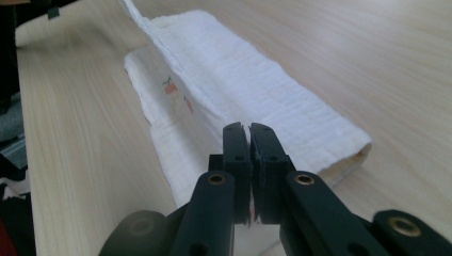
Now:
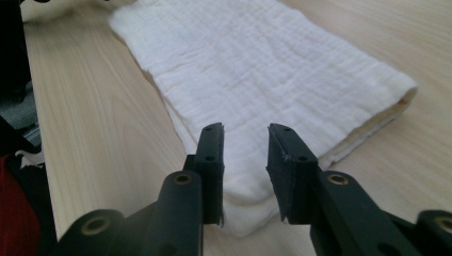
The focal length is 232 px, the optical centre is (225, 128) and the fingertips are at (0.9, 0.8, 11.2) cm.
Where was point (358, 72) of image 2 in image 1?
[326, 121]
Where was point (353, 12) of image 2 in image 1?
[324, 67]
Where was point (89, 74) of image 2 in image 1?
[80, 111]
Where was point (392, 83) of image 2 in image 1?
[354, 136]
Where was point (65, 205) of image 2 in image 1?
[49, 248]
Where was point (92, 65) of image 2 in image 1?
[83, 103]
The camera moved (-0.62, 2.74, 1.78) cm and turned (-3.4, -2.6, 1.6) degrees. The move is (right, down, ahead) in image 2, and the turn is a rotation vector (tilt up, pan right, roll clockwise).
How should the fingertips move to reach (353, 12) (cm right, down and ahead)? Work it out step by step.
In image 1: (324, 67)
Lens distortion: small
With the camera's turn undone = (324, 67) rotated by (3.4, 2.6, -1.6) degrees = (337, 48)
Disparity in y = 48 − 12 = 36 px
Pixels from centre = 48 − 128 = -80 px
Depth = (focal length × move down − pixels from centre × move ahead) ÷ disparity = (232 × 2.74 − (-80) × 1.78) ÷ 36 = (635.68 − (-142.4)) ÷ 36 = 778.08 ÷ 36 = 21.6 cm
Right of the camera ≈ 12.1 cm
Down from the camera ≈ -11.0 cm
Offset = (right, down, depth) − fingertips = (12.1, -11.0, 21.6) − (0.9, 0.8, 11.2) = (11.2, -11.8, 10.4) cm
Between the fingers? no
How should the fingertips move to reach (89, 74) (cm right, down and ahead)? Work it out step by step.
In image 1: (80, 111)
Lens distortion: small
With the camera's turn undone = (80, 111) rotated by (3.4, 2.6, -1.6) degrees = (93, 102)
Disparity in y = 102 − 74 = 28 px
Pixels from centre = 102 − 128 = -26 px
Depth = (focal length × move down − pixels from centre × move ahead) ÷ disparity = (232 × 2.74 − (-26) × 1.78) ÷ 28 = (635.68 − (-46.28)) ÷ 28 = 681.96 ÷ 28 = 24.4 cm
Right of the camera ≈ -14.4 cm
Down from the camera ≈ -5.8 cm
Offset = (right, down, depth) − fingertips = (-14.4, -5.8, 24.4) − (0.9, 0.8, 11.2) = (-15.3, -6.6, 13.2) cm
Between the fingers? no
